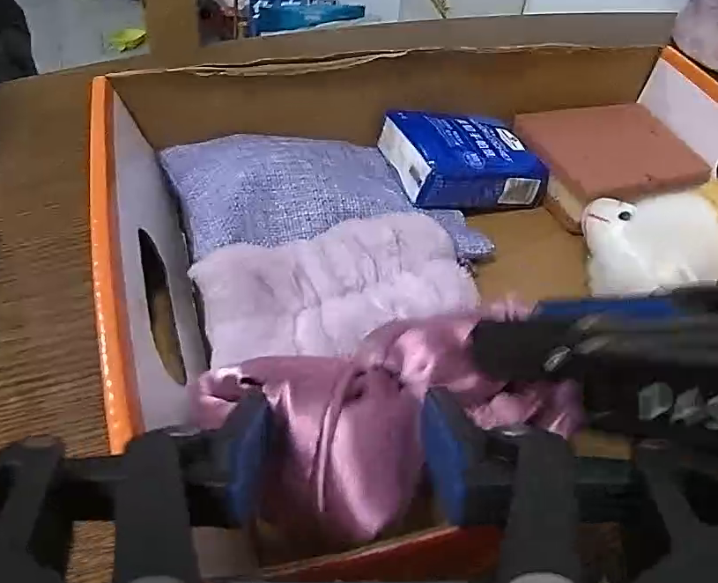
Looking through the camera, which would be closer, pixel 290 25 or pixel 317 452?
pixel 317 452

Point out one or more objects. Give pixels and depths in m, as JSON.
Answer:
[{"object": "lilac pouch", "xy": [268, 190], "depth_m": 0.263}, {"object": "orange-rimmed box", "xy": [102, 217], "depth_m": 0.199}, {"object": "shiny pink scrunchie", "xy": [347, 446], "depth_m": 0.136}]

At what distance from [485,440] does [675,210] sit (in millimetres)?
213

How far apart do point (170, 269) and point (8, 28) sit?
82.0 centimetres

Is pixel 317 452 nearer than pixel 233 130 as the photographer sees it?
Yes

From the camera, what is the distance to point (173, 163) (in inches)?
11.09

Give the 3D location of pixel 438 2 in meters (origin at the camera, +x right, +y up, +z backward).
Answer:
(0.170, 0.609, -1.290)

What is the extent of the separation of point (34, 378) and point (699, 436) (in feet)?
0.75

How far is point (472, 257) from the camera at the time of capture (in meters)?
0.30

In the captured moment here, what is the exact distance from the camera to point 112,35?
2.00 meters

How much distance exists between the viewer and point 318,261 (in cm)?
23.8

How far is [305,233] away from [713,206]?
18.7cm

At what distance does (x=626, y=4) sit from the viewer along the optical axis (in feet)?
2.84

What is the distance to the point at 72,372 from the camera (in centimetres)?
24.1

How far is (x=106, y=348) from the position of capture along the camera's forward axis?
165 mm

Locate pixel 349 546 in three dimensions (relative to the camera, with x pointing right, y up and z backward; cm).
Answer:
(-0.2, -5.6, -13.6)

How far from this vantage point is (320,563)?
0.436ft

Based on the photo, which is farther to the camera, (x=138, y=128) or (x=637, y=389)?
(x=138, y=128)
